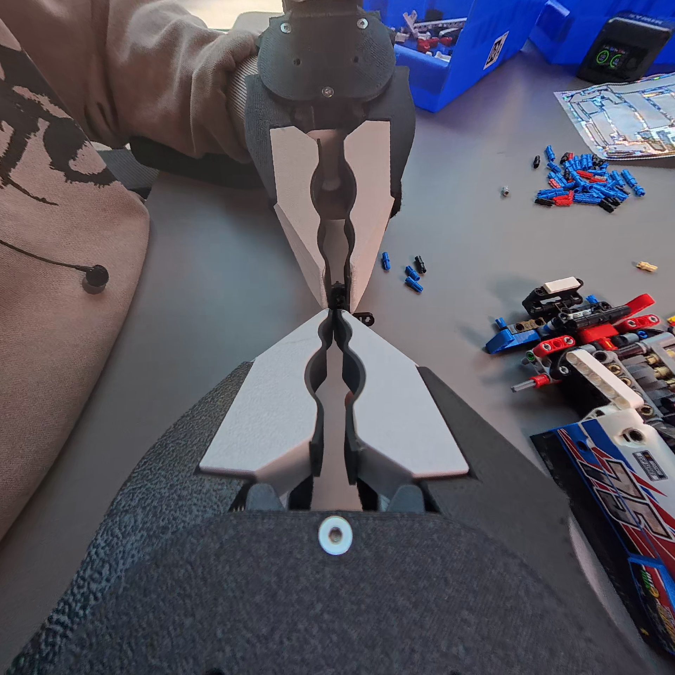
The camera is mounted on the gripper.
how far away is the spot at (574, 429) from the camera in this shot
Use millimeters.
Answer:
158
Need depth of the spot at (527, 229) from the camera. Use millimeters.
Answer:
263
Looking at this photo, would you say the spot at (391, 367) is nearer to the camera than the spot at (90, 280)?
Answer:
Yes.
